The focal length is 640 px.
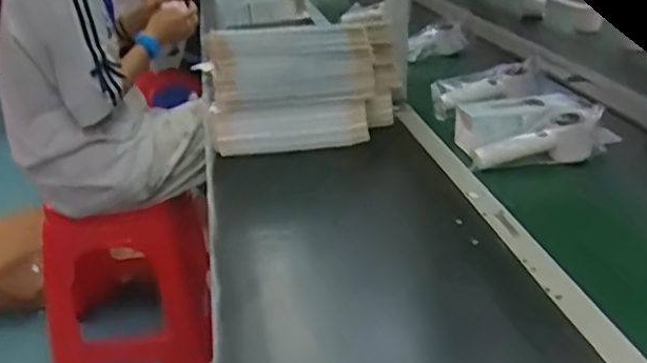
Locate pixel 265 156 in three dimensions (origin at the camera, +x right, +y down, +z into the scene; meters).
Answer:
(-0.079, -0.034, 0.864)

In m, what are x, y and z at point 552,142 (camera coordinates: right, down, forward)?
(0.284, -0.048, 0.790)

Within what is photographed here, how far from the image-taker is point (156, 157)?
1.209m

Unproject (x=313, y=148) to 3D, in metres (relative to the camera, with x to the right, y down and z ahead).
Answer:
(-0.014, -0.045, 0.876)

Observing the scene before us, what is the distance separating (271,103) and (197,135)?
0.451 metres

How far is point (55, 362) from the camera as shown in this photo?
4.502 ft

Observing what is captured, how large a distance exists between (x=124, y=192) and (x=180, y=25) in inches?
13.50

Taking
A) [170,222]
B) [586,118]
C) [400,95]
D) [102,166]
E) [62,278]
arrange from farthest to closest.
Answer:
[170,222] > [62,278] > [102,166] > [400,95] > [586,118]

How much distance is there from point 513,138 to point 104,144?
0.721 metres

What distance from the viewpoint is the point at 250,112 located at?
831 mm

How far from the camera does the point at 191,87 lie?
1.485 m

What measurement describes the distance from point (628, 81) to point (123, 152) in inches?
37.96

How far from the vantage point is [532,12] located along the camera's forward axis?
1.469 metres

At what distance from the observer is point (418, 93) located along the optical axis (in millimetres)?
1259

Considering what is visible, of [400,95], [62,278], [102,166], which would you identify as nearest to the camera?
[400,95]

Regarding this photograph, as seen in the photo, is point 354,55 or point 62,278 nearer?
point 354,55

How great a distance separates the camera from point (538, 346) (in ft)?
2.669

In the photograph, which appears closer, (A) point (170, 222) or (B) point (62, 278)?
(B) point (62, 278)

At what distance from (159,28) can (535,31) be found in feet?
2.799

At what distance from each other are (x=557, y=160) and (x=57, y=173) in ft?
2.766

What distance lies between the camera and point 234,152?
33.20 inches

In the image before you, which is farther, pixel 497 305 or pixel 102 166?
pixel 102 166

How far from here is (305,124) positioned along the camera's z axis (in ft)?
2.822
